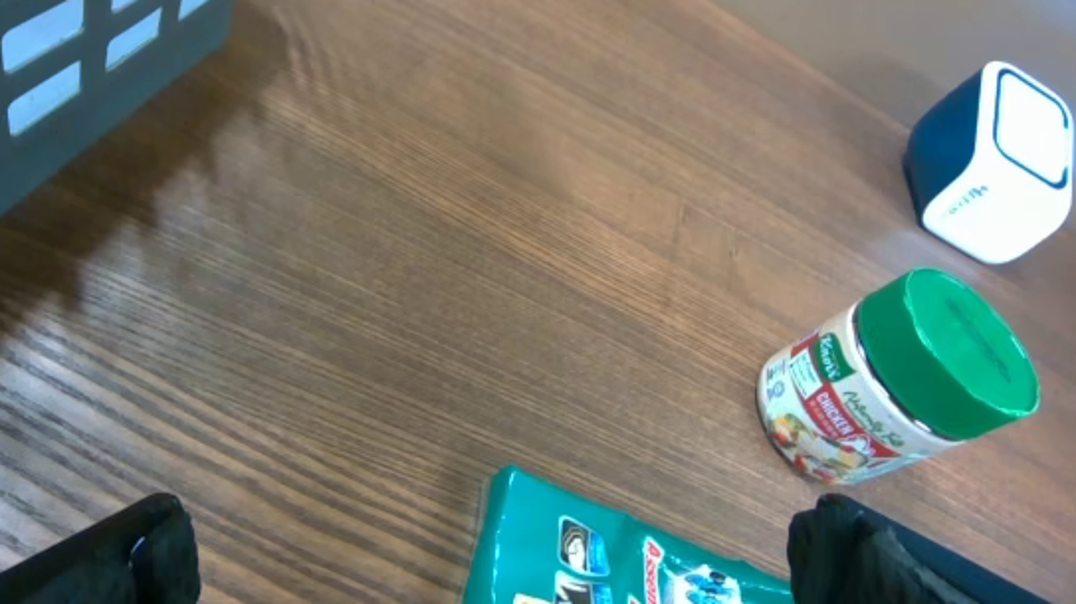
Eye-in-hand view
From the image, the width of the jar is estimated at 63 millimeters.
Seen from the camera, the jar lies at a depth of 233 millimeters.
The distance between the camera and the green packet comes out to 195 millimeters.
